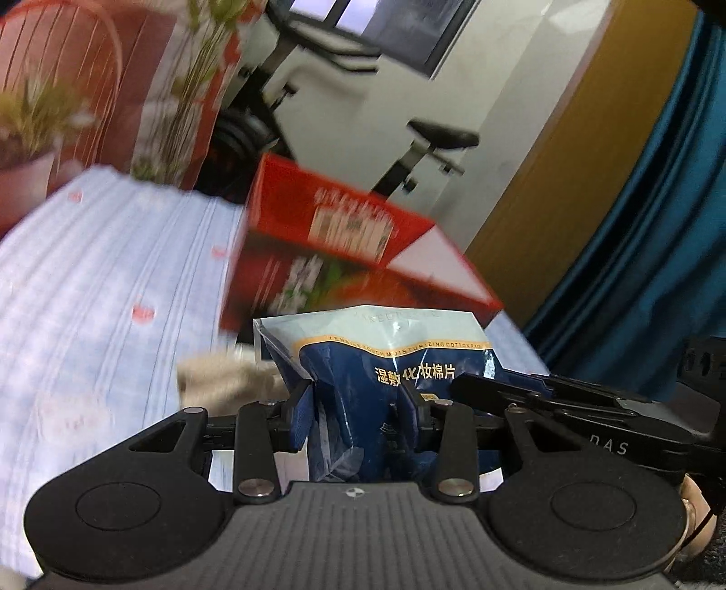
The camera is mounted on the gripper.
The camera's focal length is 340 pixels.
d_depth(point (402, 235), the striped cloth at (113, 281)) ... 255 millimetres
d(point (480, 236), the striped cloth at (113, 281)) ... 879 millimetres
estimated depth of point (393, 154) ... 1310 millimetres
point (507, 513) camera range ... 49 millimetres
